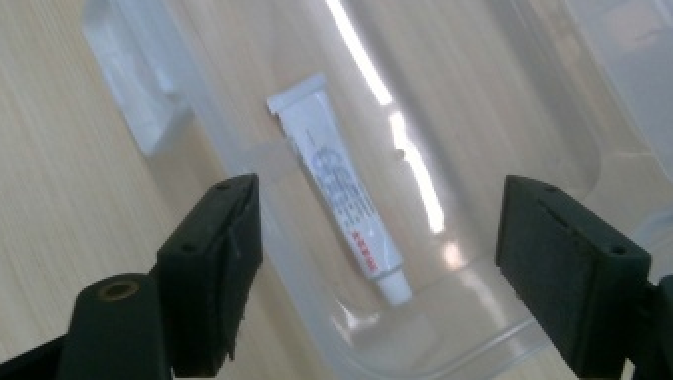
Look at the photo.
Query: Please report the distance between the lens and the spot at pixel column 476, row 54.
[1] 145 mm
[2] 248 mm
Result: 2
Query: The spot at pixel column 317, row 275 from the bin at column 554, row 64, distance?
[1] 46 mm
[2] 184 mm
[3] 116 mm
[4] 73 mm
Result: 2
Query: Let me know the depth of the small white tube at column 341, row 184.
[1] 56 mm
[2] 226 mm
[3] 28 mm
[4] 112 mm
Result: 2
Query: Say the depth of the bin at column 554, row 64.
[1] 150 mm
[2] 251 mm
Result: 2
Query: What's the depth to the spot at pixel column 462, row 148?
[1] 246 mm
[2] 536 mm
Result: 1
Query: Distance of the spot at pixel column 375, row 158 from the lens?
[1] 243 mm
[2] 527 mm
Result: 1
